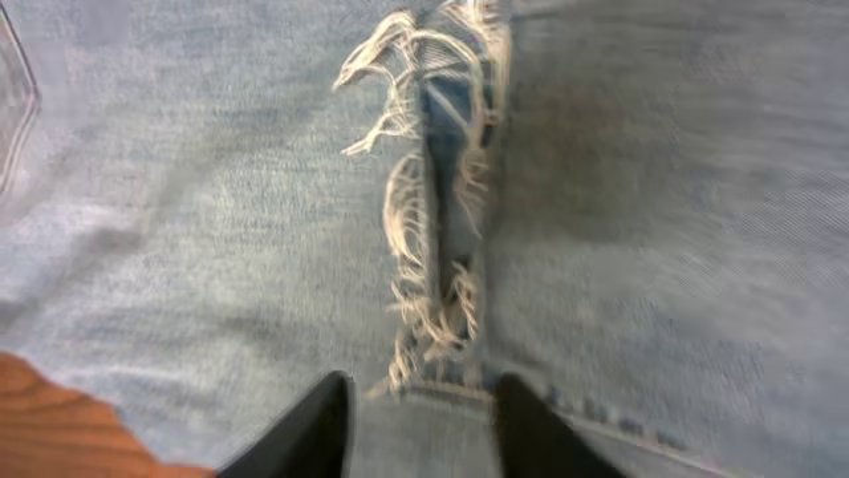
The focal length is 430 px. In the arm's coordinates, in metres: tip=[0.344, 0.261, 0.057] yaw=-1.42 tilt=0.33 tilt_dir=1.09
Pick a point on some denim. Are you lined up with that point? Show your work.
Denim: at (199, 267)
Where the gripper would land: (468, 293)
Error right in the picture ≈ -0.120 m
Error up in the picture ≈ -0.001 m
Picture right, in the arm's axes = (cos(yaw), sin(yaw)) = (cos(-1.42), sin(-1.42)) = (0.150, -0.989)
Picture up, in the arm's axes = (-sin(yaw), cos(yaw)) = (0.989, 0.150)
Move = error right · picture right + error up · picture up = -0.120 · (0.150, -0.989) + (-0.001) · (0.989, 0.150) = (-0.019, 0.119) m
Goal = tip + move = (0.344, 0.261) + (-0.019, 0.119) = (0.325, 0.380) m
Distance to move = √((-0.019)² + 0.119²) = 0.121 m
Lined up (within 0.02 m)? 0.121 ≥ 0.02, so no
